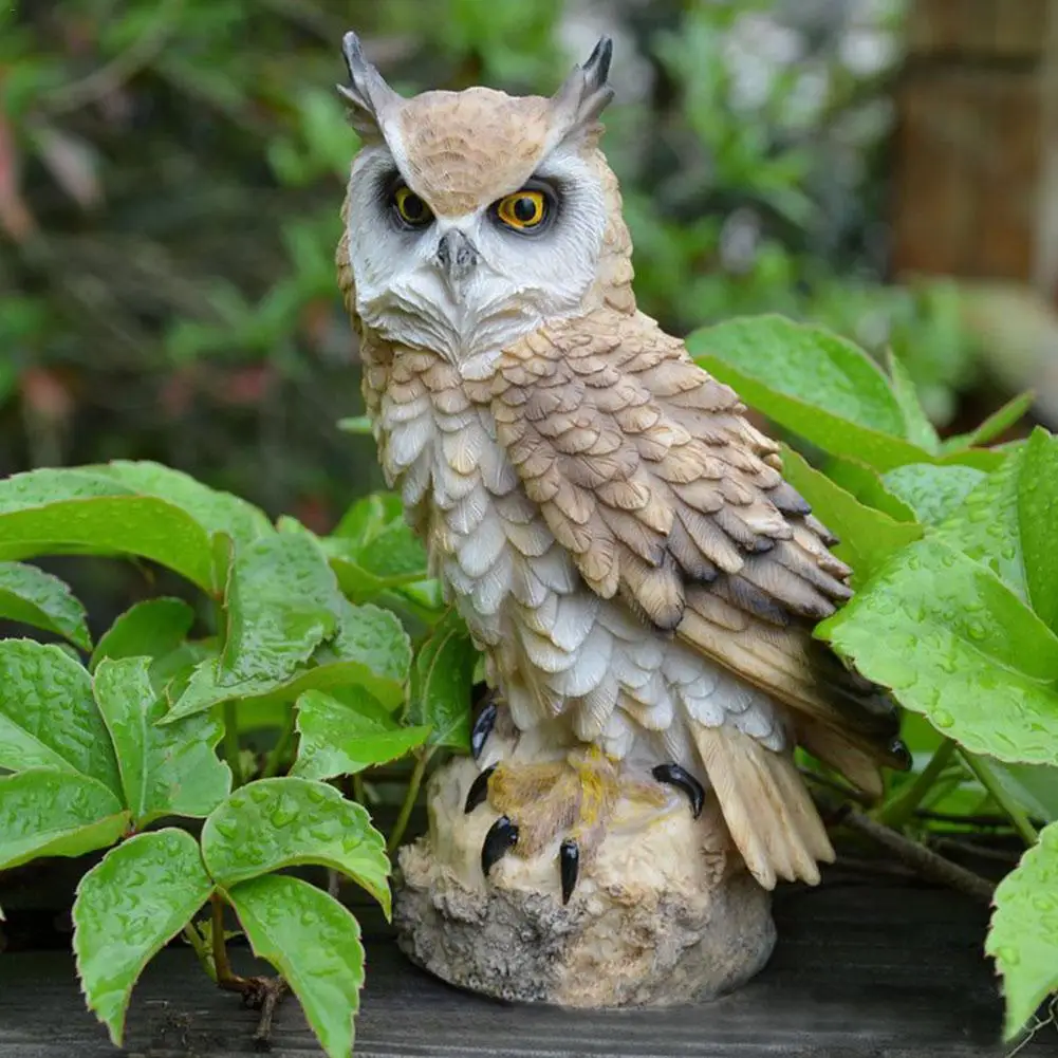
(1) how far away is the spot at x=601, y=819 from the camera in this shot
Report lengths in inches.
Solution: About 20.9 in.
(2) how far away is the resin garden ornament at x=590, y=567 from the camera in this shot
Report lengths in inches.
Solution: About 20.2 in.
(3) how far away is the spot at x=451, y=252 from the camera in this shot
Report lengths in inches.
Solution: About 20.2 in.
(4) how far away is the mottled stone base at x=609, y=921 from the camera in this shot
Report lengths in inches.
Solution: About 20.5 in.
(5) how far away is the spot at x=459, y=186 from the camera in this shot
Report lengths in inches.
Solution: About 20.1 in.
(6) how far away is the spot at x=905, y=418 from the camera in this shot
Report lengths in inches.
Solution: About 25.8 in.
